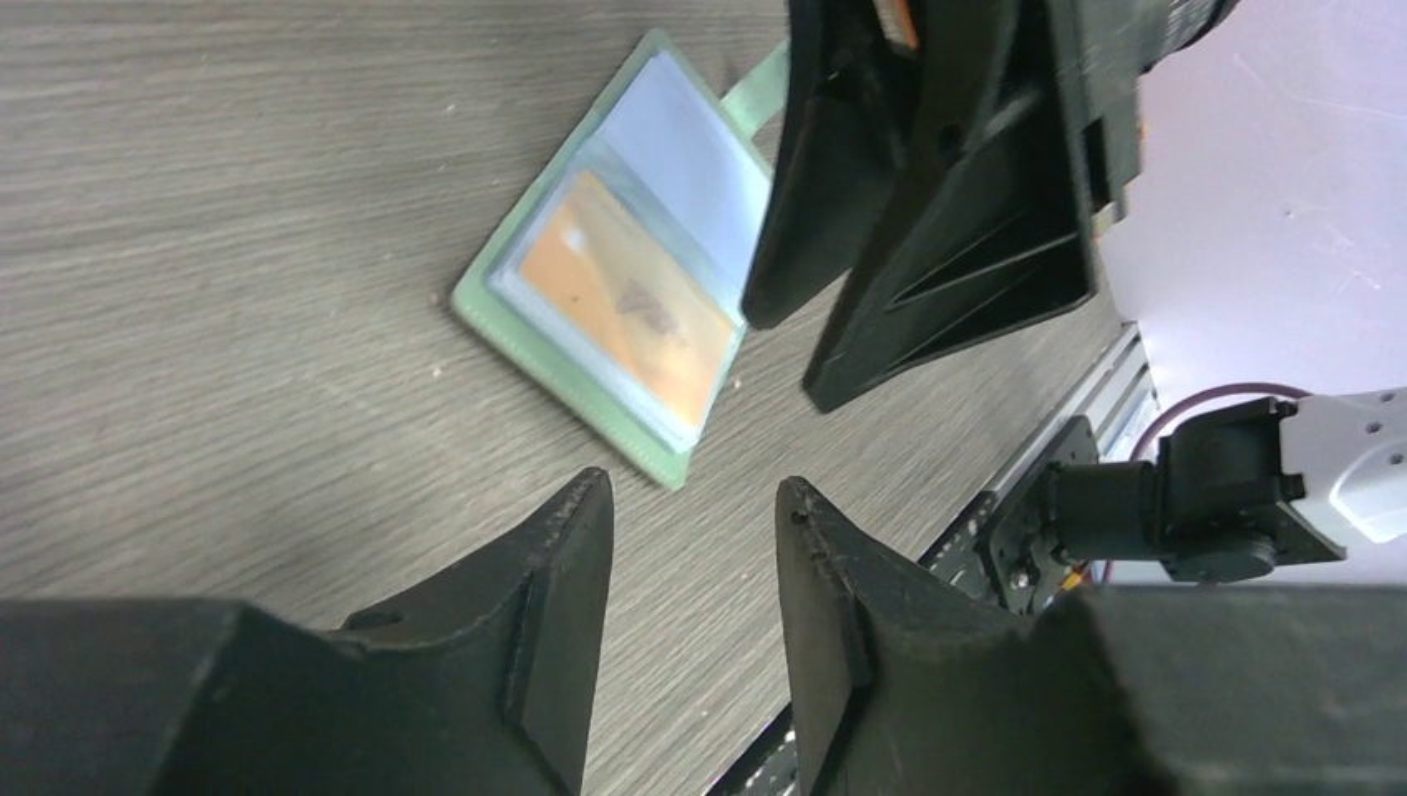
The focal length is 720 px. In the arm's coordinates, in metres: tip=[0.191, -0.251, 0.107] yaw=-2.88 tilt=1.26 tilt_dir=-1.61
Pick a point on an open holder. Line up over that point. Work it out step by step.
Open holder: pixel (689, 150)
Where the gripper would land: (483, 520)
Gap right in the image ~ 0.065 m
Gap up in the image ~ 0.149 m
Image right, in the arm's axes = (cos(yaw), sin(yaw)) = (cos(-2.88), sin(-2.88)) = (-0.966, -0.259)
Image up, in the arm's axes = (-sin(yaw), cos(yaw)) = (0.259, -0.966)
Move = gap right * image right + gap up * image up = 0.065 * (-0.966, -0.259) + 0.149 * (0.259, -0.966) = (-0.024, -0.161) m
Goal = tip + move = (0.191, -0.251) + (-0.024, -0.161) = (0.167, -0.412) m
Distance to move = sqrt((-0.024)**2 + (-0.161)**2) = 0.163 m
Already lined up (within 0.02 m)? 0.163 >= 0.02, so no
